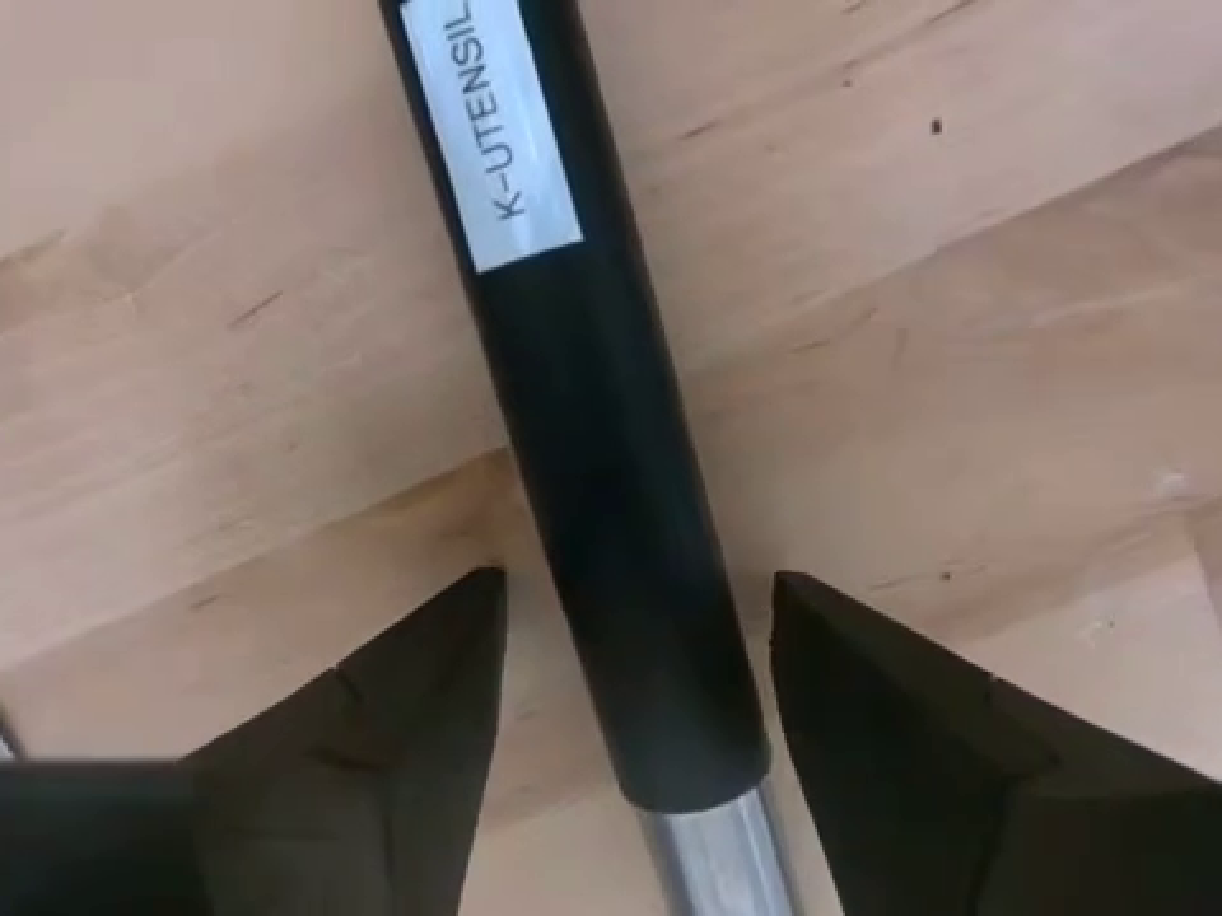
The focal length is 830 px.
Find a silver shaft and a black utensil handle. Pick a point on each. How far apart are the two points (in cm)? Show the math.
Silver shaft: at (719, 856), depth ≈ 9.9 cm
Black utensil handle: at (492, 54), depth ≈ 8.0 cm
Gap in the image plane ≈ 9.0 cm
Depth gap = 9.9 − 8.0 = 1.9 cm
Distance = √(gap in the image plane² + depth gap²) = √(9.0² + 1.9²) = 9.2 cm
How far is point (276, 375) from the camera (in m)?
0.102
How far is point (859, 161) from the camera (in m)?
0.098
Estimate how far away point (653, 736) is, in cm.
9.4
